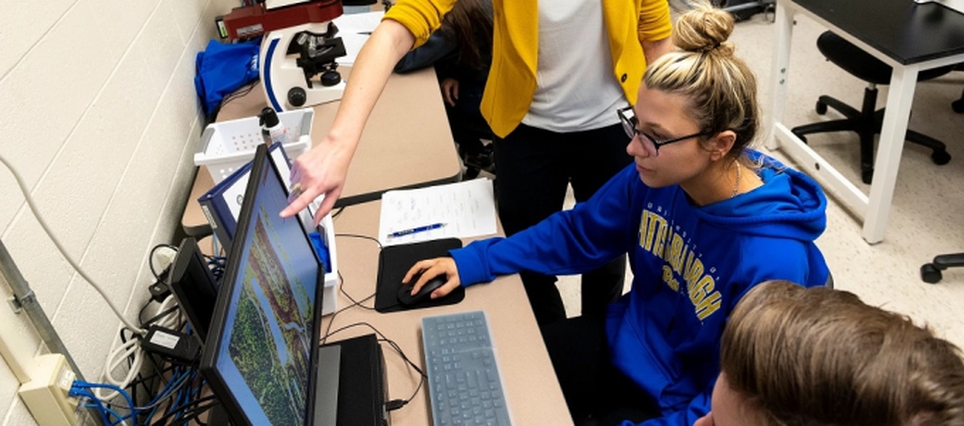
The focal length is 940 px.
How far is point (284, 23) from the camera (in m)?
2.322
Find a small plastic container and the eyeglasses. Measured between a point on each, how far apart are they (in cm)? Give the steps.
Small plastic container: at (248, 138), depth ~ 200.8 cm
Eyeglasses: at (645, 138), depth ~ 152.1 cm
Offset in the image plane ~ 76.5 cm
Depth offset = 200.8 - 152.1 = 48.7 cm
Distance = sqrt(offset in the image plane**2 + depth offset**2) = sqrt(76.5**2 + 48.7**2) = 90.7 cm
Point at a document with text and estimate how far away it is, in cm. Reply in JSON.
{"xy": [437, 212], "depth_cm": 187.3}
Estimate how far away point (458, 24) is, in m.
2.494
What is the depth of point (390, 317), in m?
1.621
